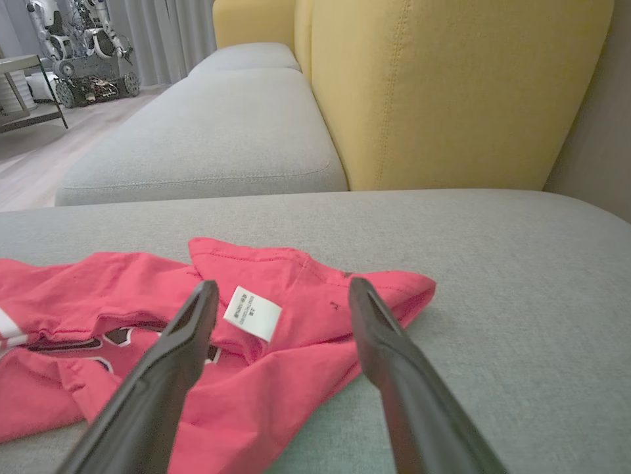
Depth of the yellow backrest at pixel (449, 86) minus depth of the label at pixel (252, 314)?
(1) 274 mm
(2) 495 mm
1
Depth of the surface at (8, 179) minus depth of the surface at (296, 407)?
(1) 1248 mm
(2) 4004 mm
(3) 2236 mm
1
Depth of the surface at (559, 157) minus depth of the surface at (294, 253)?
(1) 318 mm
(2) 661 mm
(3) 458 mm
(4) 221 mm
1
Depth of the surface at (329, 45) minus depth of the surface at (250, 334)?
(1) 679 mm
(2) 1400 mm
1
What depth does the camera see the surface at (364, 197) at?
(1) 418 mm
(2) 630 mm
1
